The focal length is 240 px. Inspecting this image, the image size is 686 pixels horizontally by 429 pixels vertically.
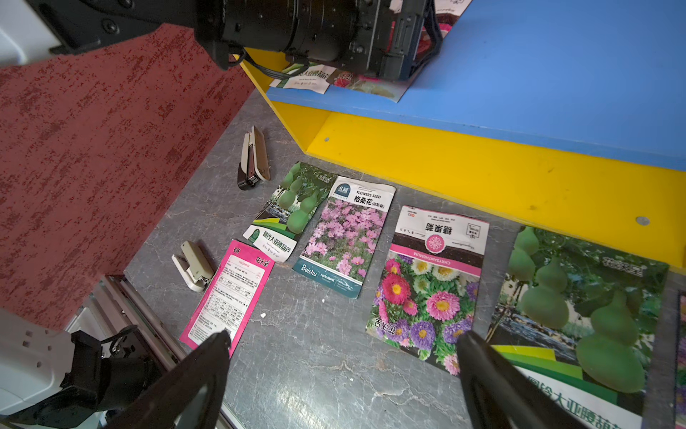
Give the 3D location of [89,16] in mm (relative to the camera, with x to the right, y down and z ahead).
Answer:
(-125, -91, 121)

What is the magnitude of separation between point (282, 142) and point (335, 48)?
357 millimetres

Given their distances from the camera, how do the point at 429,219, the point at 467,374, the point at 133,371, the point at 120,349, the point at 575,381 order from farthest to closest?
the point at 120,349 > the point at 133,371 > the point at 429,219 > the point at 575,381 > the point at 467,374

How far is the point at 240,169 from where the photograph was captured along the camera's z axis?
0.508 meters

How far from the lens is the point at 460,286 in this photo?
0.285 meters

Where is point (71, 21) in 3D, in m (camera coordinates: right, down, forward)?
(-0.132, -0.087, 0.119)

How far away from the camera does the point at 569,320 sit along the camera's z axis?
0.240 m

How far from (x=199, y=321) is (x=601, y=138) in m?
0.531

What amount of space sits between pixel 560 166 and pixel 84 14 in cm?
43.6

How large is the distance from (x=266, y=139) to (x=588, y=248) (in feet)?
1.876

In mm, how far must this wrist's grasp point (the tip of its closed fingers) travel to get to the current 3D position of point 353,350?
237

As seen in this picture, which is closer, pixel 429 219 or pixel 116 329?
pixel 429 219

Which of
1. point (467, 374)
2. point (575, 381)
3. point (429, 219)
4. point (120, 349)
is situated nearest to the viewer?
point (467, 374)

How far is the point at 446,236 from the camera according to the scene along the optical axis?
0.317 m

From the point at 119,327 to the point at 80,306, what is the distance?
0.176 meters

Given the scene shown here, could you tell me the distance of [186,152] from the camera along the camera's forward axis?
65.8 cm

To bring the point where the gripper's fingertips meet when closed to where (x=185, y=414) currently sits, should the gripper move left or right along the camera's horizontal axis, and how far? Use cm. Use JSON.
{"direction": "left", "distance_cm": 5.1}

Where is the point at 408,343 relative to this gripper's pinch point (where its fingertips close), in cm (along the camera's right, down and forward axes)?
(8.2, 9.5, 18.7)

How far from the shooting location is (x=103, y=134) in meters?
0.513

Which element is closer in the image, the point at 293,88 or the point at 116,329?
the point at 293,88

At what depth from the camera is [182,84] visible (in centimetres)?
61.1

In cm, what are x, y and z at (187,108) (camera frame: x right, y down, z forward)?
(-39.9, -25.0, 63.3)

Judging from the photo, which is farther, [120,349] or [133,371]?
[120,349]

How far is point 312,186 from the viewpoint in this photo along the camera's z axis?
44.2cm

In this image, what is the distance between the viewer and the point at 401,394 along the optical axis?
0.265m

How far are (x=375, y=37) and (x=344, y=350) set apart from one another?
0.317 m

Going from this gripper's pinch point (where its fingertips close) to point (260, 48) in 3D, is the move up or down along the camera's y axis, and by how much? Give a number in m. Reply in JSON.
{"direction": "up", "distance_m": 0.162}
